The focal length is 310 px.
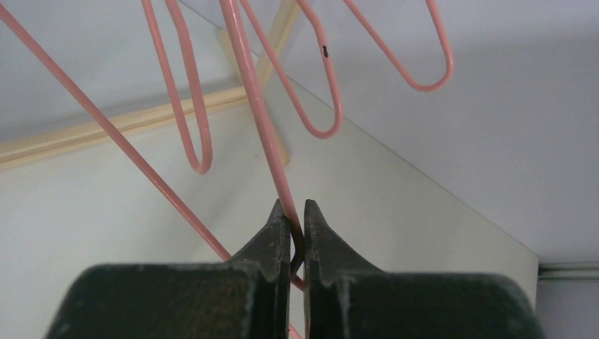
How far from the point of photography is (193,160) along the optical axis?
0.461 meters

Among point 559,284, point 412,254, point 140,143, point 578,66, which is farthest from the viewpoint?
point 559,284

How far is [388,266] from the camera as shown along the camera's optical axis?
537 millimetres

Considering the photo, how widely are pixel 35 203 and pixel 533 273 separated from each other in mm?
911

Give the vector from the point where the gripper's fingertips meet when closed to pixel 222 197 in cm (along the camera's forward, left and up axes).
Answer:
(32.2, 12.1, -2.6)

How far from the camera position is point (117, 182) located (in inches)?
16.72

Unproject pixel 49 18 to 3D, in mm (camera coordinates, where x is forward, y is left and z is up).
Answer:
(462, 387, 232)

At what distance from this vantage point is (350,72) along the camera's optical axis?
515 millimetres

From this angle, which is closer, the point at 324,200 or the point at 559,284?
the point at 324,200

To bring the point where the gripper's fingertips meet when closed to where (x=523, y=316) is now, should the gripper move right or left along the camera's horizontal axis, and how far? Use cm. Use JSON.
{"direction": "right", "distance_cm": 2.4}

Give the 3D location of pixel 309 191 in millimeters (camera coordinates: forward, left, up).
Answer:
(529, -13, -37)

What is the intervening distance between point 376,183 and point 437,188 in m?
0.153

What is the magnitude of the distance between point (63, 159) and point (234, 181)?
232 millimetres

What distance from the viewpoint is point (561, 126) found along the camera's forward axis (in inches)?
16.53

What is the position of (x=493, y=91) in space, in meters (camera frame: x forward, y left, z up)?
(0.425, -0.269, 0.110)

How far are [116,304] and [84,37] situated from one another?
0.590 metres

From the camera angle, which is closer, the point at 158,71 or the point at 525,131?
the point at 525,131

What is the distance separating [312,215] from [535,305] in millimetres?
819

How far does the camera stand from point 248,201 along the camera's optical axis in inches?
19.07

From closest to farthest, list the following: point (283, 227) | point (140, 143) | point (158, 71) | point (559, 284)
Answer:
1. point (283, 227)
2. point (140, 143)
3. point (158, 71)
4. point (559, 284)

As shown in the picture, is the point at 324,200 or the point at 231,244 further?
the point at 324,200

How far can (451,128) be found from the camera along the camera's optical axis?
0.512 meters

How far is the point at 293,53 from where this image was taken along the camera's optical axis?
0.537 metres

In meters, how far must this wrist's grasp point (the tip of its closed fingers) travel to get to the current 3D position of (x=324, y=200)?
0.388

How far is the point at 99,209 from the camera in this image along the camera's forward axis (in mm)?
406

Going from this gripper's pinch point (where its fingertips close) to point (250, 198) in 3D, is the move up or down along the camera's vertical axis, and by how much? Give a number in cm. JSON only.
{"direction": "down", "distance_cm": 2.8}

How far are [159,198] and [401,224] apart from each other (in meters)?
0.421
